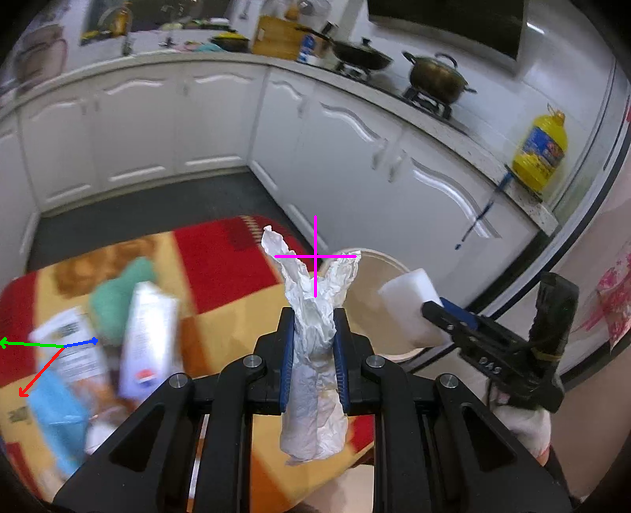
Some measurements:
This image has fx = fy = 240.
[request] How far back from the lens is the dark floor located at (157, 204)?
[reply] I'd estimate 1065 millimetres.
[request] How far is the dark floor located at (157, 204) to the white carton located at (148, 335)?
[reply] 1151 millimetres or so.
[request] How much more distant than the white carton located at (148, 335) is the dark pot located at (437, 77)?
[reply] The dark pot located at (437, 77) is 406 millimetres farther back.
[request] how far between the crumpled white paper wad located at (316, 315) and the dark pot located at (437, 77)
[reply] Somewhere around 931 millimetres.
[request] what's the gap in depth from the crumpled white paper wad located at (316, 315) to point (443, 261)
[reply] 491 millimetres farther.
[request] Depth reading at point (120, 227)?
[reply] About 895 millimetres from the camera.
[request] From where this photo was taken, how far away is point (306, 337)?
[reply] Somewhere near 104 millimetres.
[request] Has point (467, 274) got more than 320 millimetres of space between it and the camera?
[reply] Yes.
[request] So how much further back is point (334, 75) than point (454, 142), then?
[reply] Around 212 millimetres, I think.
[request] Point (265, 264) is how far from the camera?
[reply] Roughly 348 millimetres from the viewpoint.
